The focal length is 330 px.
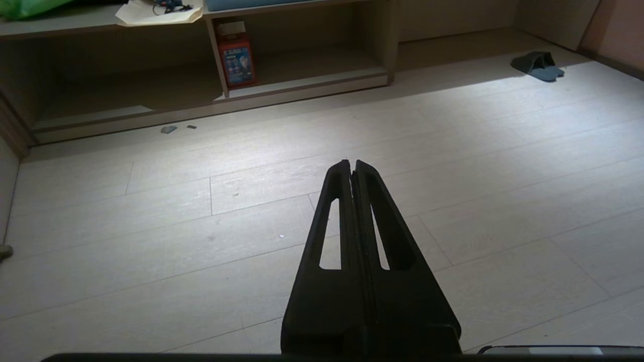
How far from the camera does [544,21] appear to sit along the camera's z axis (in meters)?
2.021

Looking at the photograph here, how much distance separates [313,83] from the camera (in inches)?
60.46

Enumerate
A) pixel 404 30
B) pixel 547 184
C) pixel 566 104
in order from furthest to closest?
pixel 404 30, pixel 566 104, pixel 547 184

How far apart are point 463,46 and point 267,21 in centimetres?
119.4

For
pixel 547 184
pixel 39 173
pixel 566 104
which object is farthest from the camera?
pixel 566 104

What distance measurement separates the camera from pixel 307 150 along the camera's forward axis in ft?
4.156

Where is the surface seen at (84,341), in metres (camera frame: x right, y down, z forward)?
(-0.557, 0.366, 0.744)

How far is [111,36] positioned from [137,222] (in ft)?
3.621

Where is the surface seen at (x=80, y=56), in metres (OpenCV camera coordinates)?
(-1.201, -0.625, 1.589)

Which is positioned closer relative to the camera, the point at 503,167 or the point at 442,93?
the point at 503,167

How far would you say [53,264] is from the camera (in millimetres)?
902

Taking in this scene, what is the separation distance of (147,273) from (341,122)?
3.031ft

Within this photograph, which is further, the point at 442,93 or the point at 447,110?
the point at 442,93

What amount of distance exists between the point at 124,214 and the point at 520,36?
2416 millimetres

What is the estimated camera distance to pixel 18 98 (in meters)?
1.253

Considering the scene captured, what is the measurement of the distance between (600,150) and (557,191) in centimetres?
34.8

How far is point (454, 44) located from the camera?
80.28 inches

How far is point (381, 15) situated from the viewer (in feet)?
5.072

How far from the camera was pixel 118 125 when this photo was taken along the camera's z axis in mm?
1378

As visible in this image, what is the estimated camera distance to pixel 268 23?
5.749 feet

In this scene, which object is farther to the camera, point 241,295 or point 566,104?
point 566,104

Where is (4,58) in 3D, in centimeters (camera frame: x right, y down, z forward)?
(-121.7, -47.2, 123.3)

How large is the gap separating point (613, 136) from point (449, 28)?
48.17 inches
